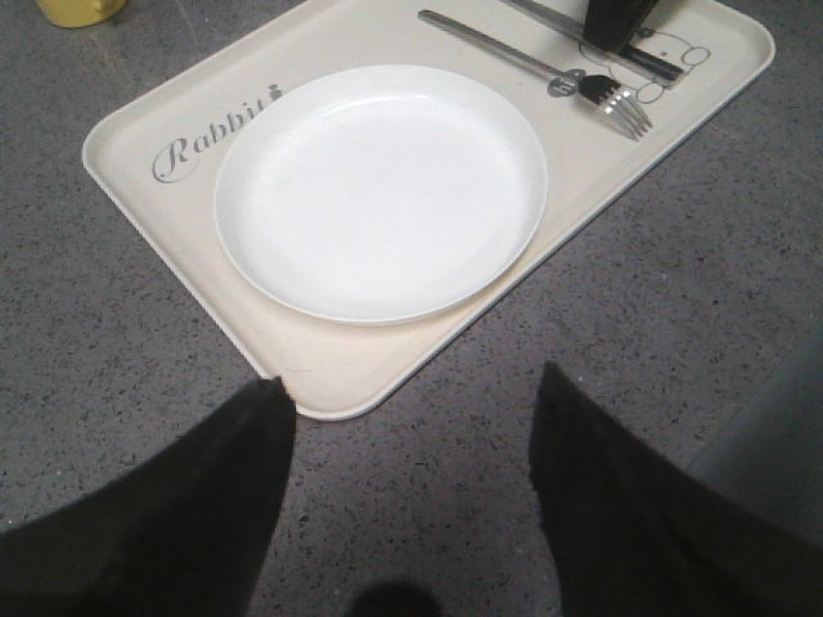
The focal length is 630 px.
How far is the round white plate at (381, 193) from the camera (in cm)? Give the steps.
Physical size ≈ 18.2 cm
Edge pixels: (216, 194), (545, 194)
Apparent size = 545 - 216 = 329 px
Distance = focal length * physical size / apparent size = 630 * 18.2 / 329 = 34.9 cm
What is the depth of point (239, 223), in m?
0.35
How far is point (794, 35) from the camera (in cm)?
41.3
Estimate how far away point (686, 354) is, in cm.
30.2
